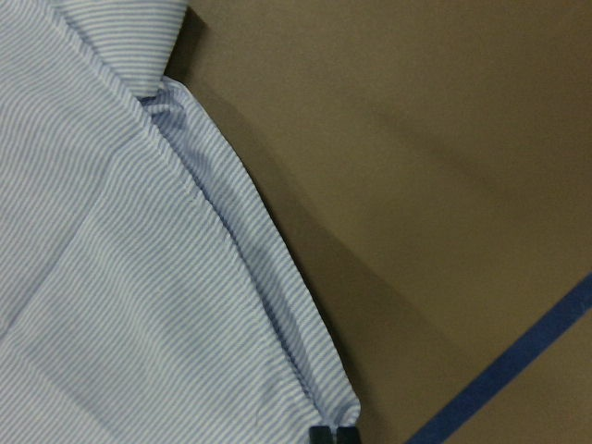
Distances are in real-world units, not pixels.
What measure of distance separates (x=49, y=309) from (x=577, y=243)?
0.23 m

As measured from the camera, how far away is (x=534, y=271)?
160mm

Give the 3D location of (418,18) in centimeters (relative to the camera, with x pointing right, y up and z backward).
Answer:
(4.7, 7.9, -16.7)

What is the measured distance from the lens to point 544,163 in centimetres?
15.8

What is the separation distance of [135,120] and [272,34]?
6.9 cm

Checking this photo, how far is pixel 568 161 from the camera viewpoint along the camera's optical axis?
15.6 cm

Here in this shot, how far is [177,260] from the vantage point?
17.9cm

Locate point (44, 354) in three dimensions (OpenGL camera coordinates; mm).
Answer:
(-119, -63, -201)

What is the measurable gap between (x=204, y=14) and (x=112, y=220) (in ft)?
0.33

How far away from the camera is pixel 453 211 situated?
166 mm

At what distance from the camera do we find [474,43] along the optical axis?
162 mm

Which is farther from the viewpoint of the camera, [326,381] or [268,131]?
[268,131]

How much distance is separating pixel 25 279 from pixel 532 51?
237mm

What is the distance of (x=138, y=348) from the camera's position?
18.6 cm

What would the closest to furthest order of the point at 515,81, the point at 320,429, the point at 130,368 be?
the point at 320,429, the point at 515,81, the point at 130,368

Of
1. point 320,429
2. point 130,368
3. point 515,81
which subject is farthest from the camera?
point 130,368

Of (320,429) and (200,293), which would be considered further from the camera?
(200,293)

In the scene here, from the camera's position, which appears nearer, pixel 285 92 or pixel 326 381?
pixel 326 381

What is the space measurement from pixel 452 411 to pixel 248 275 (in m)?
0.10

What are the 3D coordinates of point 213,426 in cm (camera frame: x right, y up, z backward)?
(-3.3, -8.2, -17.0)

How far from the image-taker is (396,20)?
169mm

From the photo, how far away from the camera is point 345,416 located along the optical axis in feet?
0.50

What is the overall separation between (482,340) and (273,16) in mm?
157
